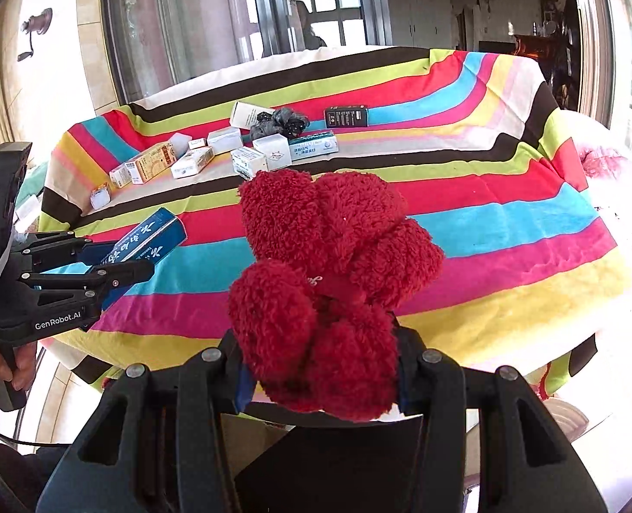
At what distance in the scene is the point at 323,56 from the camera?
470 mm

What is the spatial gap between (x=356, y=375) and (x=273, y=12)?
702 mm

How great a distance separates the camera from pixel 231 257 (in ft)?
0.73

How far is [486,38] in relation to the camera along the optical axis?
2.03m

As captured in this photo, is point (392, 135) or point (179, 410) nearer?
point (179, 410)

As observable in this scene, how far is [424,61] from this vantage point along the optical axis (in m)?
0.45

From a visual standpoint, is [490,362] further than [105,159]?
No

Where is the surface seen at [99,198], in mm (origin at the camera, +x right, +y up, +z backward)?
(-415, 102, -378)

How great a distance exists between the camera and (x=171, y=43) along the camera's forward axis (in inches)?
19.24

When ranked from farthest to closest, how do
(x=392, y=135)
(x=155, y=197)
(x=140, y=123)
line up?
(x=140, y=123)
(x=392, y=135)
(x=155, y=197)

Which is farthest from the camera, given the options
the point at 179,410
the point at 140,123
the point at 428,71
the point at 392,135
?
the point at 140,123

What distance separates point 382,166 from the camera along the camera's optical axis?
317mm

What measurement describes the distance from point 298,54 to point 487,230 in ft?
1.78

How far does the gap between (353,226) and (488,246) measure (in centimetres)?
14.7

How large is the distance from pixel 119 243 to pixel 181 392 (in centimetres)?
17.4

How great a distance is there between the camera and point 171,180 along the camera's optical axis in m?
0.40

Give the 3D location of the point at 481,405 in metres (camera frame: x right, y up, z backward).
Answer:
(0.051, -0.048, -0.062)

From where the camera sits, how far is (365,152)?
0.36 metres

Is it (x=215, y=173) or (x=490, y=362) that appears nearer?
(x=490, y=362)

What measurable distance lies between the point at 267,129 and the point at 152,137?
15.32 inches

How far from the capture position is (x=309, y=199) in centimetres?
12.2

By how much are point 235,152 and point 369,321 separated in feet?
1.09

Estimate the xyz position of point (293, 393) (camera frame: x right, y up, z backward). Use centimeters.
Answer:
(-0.7, -4.5, -7.8)
